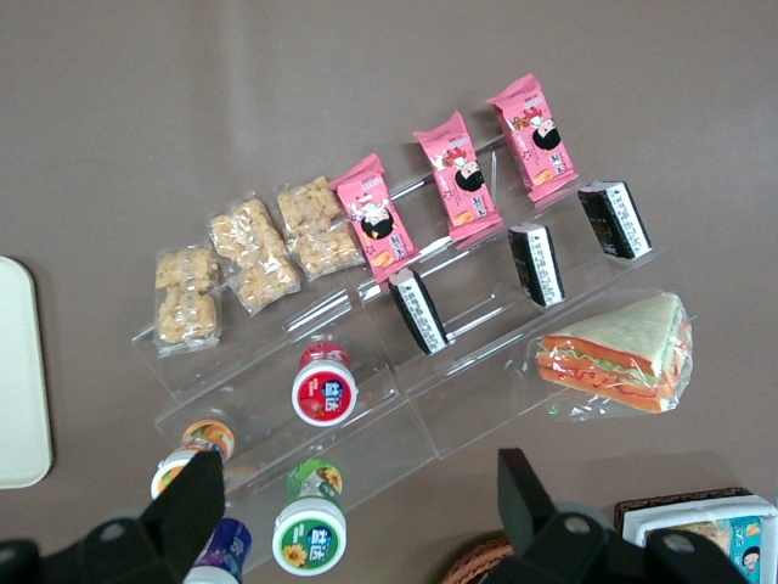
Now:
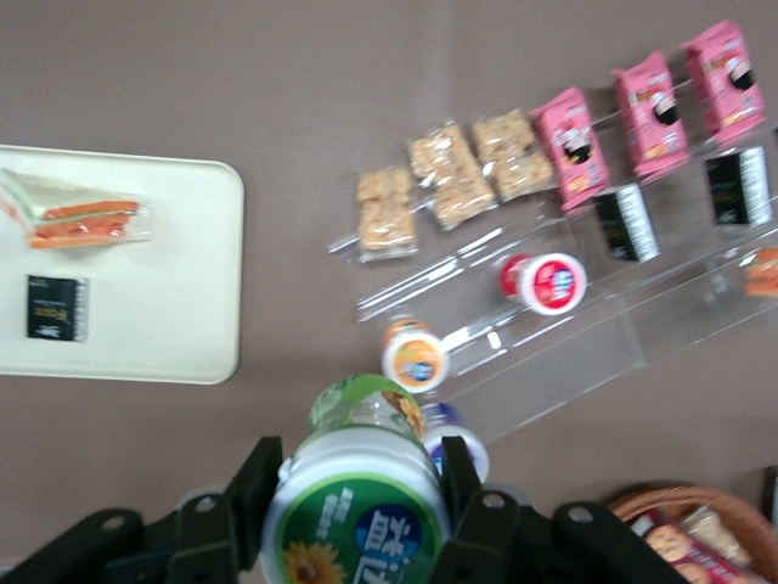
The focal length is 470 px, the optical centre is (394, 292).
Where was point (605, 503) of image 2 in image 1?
[459, 554]
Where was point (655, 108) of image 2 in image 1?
[458, 175]
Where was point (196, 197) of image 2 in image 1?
out of view
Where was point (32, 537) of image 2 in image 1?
out of view
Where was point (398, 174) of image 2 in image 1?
[197, 257]
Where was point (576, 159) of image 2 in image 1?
[377, 235]
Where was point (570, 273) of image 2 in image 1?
[338, 384]
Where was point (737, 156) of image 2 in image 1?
[526, 235]
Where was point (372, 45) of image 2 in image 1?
[159, 114]
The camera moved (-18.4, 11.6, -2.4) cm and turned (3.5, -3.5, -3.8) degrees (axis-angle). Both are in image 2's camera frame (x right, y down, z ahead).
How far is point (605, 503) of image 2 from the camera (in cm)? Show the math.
In image 1: (459, 554)
Lens distortion: small
Corrected for the turn = (459, 554) rotated by (-3.5, 3.5, 3.8) degrees = (472, 601)
Shift in x = 472 − 605 = -133 px
Pixels from centre = 472 − 394 = 78 px
Depth = (focal length × move right − pixels from centre × move ahead) / shift = (470 × (-18.4) − 78 × (-2.4)) / (-133) = (-8648 − (-187.2)) / (-133) = -8460.8 / (-133) = 63.6 cm
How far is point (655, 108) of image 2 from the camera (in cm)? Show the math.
In image 1: (458, 175)
Lens distortion: small
Corrected for the turn = (458, 175) rotated by (-3.5, 3.5, 3.8) degrees = (493, 209)
Shift in x = 493 − 655 = -162 px
Pixels from centre = 493 − 394 = 99 px
Depth = (focal length × move right − pixels from centre × move ahead) / shift = (470 × (-18.4) − 99 × (-2.4)) / (-162) = (-8648 − (-237.6)) / (-162) = -8410.4 / (-162) = 51.9 cm
